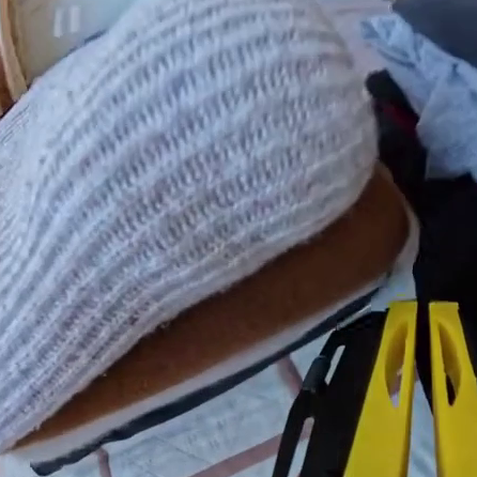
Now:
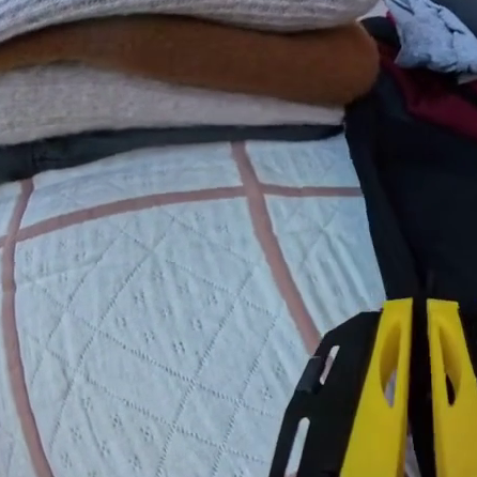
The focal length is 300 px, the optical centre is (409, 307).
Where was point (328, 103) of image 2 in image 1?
[362, 281]
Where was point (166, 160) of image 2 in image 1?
[218, 410]
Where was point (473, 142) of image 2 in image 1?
out of view
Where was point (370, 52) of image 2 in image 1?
[390, 202]
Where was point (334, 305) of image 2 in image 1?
out of view
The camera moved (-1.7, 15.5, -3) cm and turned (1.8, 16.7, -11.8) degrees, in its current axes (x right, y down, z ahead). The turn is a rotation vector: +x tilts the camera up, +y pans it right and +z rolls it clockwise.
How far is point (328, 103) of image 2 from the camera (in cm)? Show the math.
Match in image 1: (362, 281)
Lens distortion: too large to triangulate
Estimated depth ≈ 22.4 cm
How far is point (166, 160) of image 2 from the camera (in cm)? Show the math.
Match in image 1: (218, 410)
Lens distortion: too large to triangulate
Estimated depth ≈ 16.5 cm
